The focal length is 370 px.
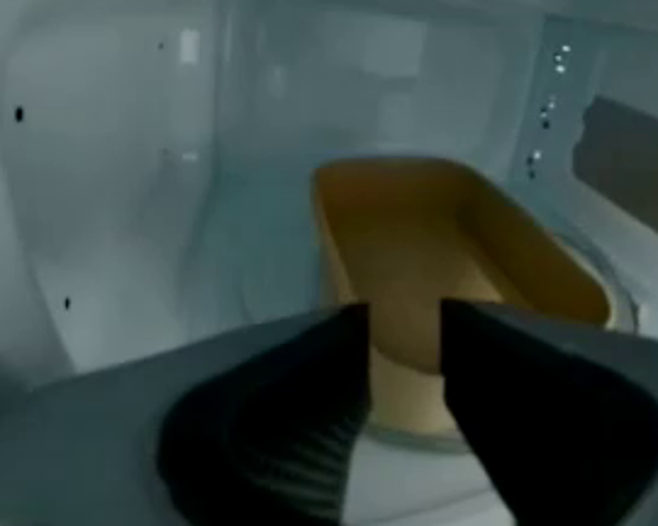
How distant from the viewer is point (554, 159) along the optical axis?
0.311 m

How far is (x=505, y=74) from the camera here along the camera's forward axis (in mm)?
317

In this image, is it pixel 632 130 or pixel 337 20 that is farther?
pixel 337 20

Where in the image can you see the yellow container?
[456,244]

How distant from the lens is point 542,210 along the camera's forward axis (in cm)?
32.8

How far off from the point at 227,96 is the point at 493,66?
0.271 metres

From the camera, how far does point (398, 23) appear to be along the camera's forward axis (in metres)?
0.284

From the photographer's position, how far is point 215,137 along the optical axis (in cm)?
33.1

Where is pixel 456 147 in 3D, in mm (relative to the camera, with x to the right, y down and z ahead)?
(137, -119, 364)

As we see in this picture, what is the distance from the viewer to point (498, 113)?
0.343 meters

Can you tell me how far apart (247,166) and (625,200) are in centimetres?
34.0

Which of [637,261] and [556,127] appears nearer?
[637,261]

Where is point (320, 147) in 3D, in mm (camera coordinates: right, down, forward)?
(-10, -112, 352)

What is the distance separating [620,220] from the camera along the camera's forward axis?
245 millimetres

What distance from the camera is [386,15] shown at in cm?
27.9

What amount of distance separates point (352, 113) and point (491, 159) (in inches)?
6.60

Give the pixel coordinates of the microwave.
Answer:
[59,140]

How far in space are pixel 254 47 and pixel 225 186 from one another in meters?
0.132
